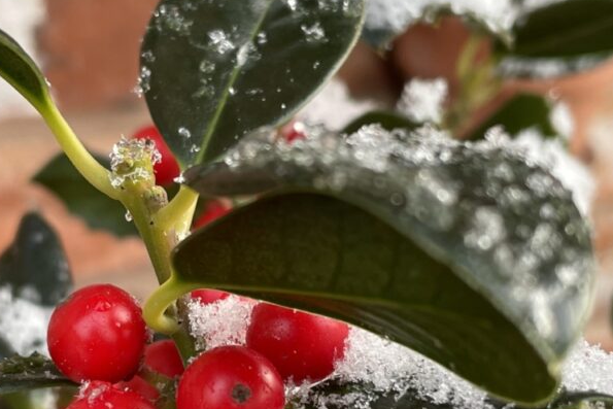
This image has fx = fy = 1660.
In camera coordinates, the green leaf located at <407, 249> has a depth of 0.129 metres.
